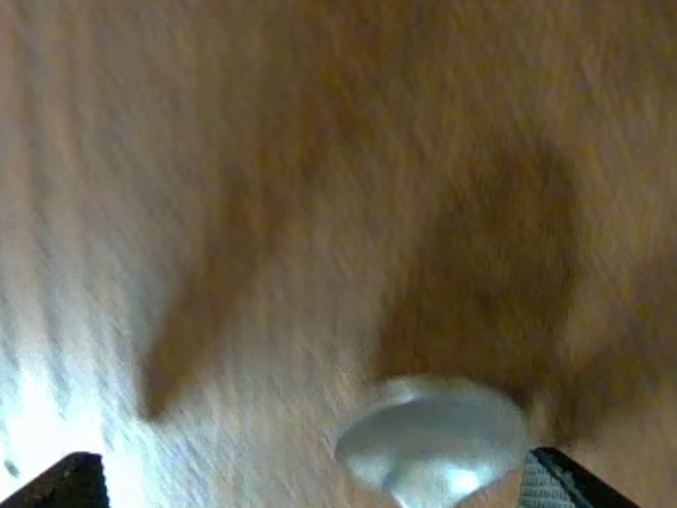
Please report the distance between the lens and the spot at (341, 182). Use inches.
approx. 3.4 inches
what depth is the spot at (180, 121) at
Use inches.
approx. 3.3 inches
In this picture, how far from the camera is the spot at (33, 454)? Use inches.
approx. 4.2 inches
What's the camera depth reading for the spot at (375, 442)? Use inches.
approx. 4.1 inches
